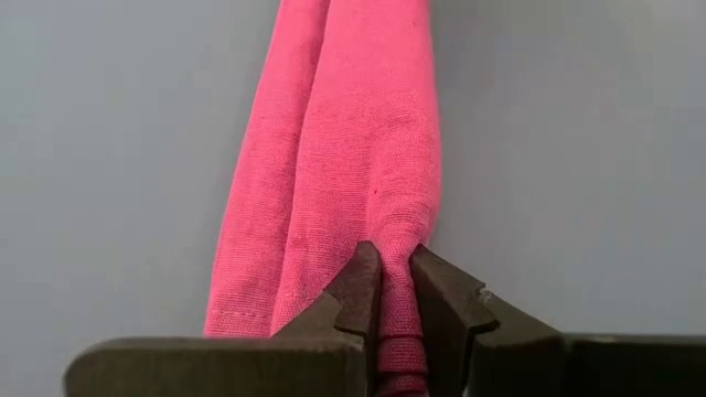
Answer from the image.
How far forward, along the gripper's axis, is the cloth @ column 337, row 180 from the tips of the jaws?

The cloth @ column 337, row 180 is 1.4 centimetres ahead.

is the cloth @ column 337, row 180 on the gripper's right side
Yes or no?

No

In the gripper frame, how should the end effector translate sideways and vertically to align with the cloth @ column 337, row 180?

Move the gripper 1.6 centimetres to the left and 2.3 centimetres up.

